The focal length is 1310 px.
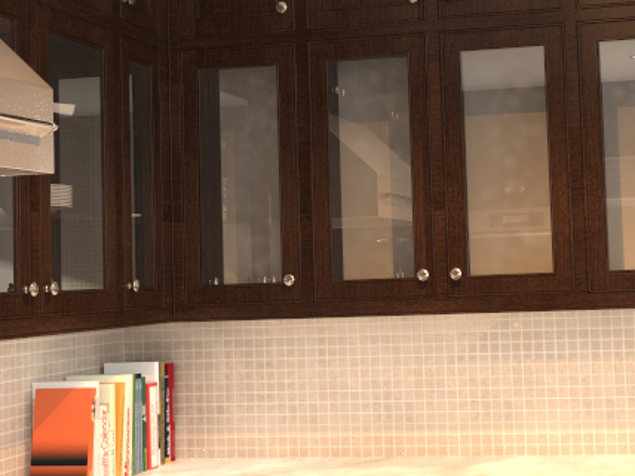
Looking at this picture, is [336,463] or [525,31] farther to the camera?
[336,463]

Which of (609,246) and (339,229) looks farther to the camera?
(339,229)

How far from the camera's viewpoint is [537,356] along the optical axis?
383 centimetres

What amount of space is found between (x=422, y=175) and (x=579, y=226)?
1.51 feet

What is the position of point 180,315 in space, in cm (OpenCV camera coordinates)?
(-39, 22, 385)

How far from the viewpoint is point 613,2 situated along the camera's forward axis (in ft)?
11.4

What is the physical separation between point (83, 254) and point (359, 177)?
80cm

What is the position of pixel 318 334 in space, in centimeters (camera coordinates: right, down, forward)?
(1, 29, 404)

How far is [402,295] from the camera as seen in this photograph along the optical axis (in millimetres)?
3649

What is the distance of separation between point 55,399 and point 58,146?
0.75 m

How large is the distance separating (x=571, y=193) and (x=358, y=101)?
0.66 m

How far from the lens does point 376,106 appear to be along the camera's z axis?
3.69m

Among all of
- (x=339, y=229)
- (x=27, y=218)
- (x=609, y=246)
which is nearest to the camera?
(x=27, y=218)

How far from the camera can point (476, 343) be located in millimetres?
3885

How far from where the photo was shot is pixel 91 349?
403cm

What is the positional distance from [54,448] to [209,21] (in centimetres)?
127

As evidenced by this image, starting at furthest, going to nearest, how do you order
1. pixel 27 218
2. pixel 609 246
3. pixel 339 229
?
pixel 339 229 → pixel 609 246 → pixel 27 218

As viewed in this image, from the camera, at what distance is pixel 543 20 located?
139 inches

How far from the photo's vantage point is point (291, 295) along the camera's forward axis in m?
3.75

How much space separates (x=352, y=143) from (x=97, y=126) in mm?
707

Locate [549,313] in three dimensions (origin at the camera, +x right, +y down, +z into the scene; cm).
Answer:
(68, 22, 382)

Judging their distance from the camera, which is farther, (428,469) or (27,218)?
(428,469)

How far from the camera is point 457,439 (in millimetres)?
3897
